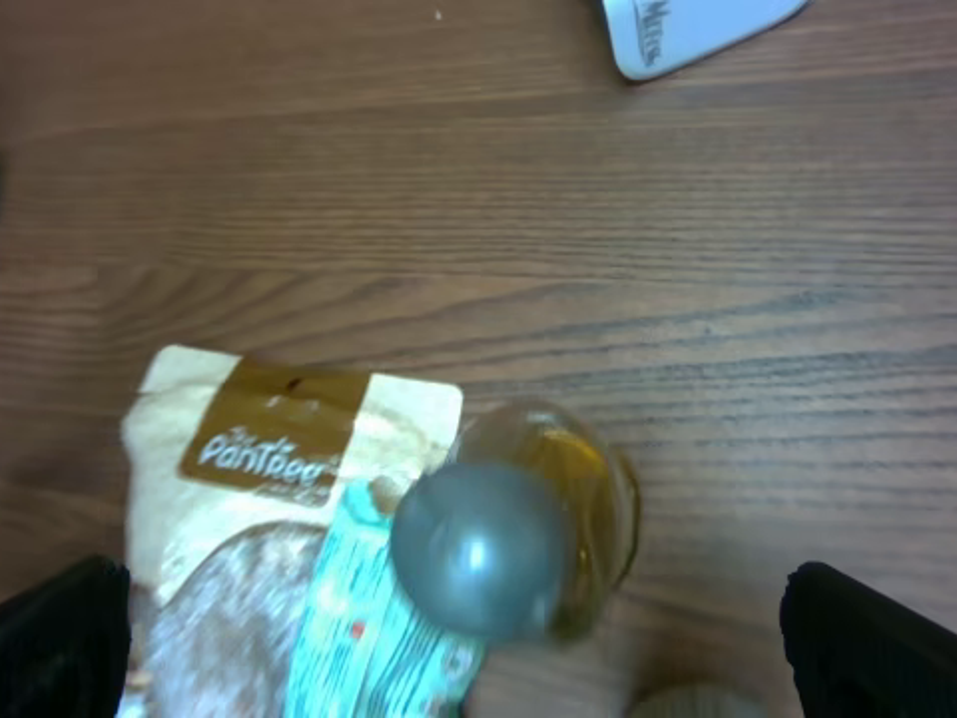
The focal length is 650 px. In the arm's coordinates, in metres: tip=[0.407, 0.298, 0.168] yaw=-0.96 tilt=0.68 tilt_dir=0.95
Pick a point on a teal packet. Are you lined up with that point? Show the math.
Teal packet: pixel (381, 665)
Spot straight below the gripper: (484, 586)
Error right in the picture ≈ -0.069 m
Error up in the picture ≈ -0.047 m
Picture right, in the arm's axes = (cos(yaw), sin(yaw)) = (cos(-0.96), sin(-0.96)) = (0.574, -0.819)
Picture up, in the arm's axes = (-sin(yaw), cos(yaw)) = (0.819, 0.574)
Move = error right · picture right + error up · picture up = -0.069 · (0.574, -0.819) + (-0.047) · (0.819, 0.574) = (-0.078, 0.030) m
New position = tip + move = (0.407, 0.298) + (-0.078, 0.030) = (0.329, 0.328) m
Distance to move = √((-0.078)² + 0.030²) = 0.084 m
Lined up (within 0.02 m)? 0.084 ≥ 0.02, so no
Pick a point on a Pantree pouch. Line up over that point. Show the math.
Pantree pouch: pixel (252, 437)
Spot straight below the gripper: (484, 586)
Error right in the picture ≈ -0.141 m
Error up in the picture ≈ 0.037 m
Picture right, in the arm's axes = (cos(yaw), sin(yaw)) = (cos(-0.96), sin(-0.96)) = (0.574, -0.819)
Picture up, in the arm's axes = (-sin(yaw), cos(yaw)) = (0.819, 0.574)
Move = error right · picture right + error up · picture up = -0.141 · (0.574, -0.819) + 0.037 · (0.819, 0.574) = (-0.051, 0.137) m
New position = tip + move = (0.407, 0.298) + (-0.051, 0.137) = (0.356, 0.435) m
Distance to move = √((-0.051)² + 0.137²) = 0.146 m
Lined up already (within 0.02 m)? 0.146 ≥ 0.02, so no
